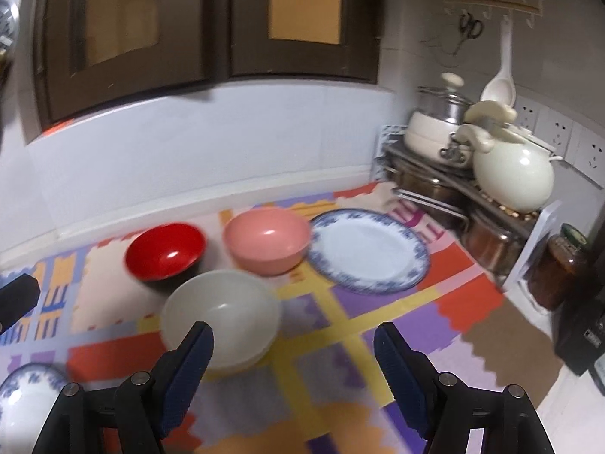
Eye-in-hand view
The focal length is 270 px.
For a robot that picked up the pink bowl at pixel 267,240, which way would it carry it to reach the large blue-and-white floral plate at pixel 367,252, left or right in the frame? Right
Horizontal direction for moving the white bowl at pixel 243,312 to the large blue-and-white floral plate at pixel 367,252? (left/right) Right
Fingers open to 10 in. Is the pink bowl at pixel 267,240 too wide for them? No
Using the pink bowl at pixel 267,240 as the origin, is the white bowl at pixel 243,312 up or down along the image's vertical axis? Down
